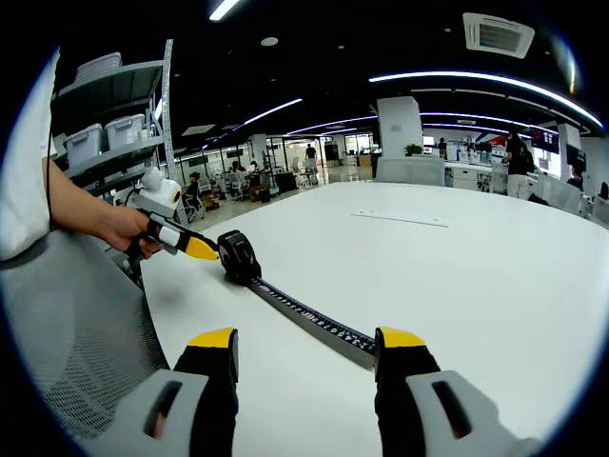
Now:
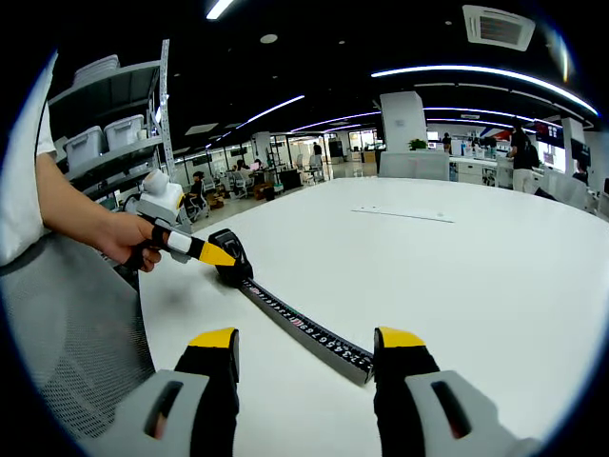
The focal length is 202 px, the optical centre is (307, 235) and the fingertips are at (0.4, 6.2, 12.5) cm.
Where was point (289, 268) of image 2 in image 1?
[295, 267]
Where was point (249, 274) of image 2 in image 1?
[258, 273]
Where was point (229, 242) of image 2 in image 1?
[240, 242]
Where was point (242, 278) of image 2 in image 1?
[251, 277]
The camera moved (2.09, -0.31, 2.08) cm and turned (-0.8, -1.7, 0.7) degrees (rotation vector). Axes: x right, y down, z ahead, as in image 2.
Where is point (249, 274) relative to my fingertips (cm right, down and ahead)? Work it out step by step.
Same point in image 1: (258, 273)
Lens distortion: small
Corrected for the turn = (258, 273) rotated by (0.8, 1.7, -0.7) degrees = (265, 270)
Shift in x = 265 - 249 = 16 px
Pixels from centre = 265 - 307 = -42 px
Depth = (focal length * move right - pixels from centre * move ahead) / shift = (202 * 2.09 - (-42) * 2.08) / 16 = (422.18 - (-87.36)) / 16 = 509.54 / 16 = 31.8 cm
Right of the camera ≈ -9.5 cm
Down from the camera ≈ 6.4 cm
Offset = (right, down, depth) - fingertips = (-9.5, 6.4, 31.8) - (0.4, 6.2, 12.5) = (-9.9, 0.2, 19.3) cm
If I closed now, would that point be between the fingertips? no
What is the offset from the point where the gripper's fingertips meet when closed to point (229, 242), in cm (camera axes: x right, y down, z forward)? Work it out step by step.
Same point in image 1: (240, 242)
Lens distortion: small
Corrected for the turn = (240, 242) rotated by (0.8, 1.7, -0.7) degrees = (247, 240)
Shift in x = 247 - 229 = 18 px
Pixels from centre = 247 - 307 = -60 px
Depth = (focal length * move right - pixels from centre * move ahead) / shift = (202 * 2.09 - (-60) * 2.08) / 18 = (422.18 - (-124.8)) / 18 = 546.98 / 18 = 30.4 cm
Right of the camera ≈ -12.4 cm
Down from the camera ≈ 1.1 cm
Offset = (right, down, depth) - fingertips = (-12.4, 1.1, 30.4) - (0.4, 6.2, 12.5) = (-12.8, -5.1, 17.9) cm
If I closed now, would that point be between the fingertips? no
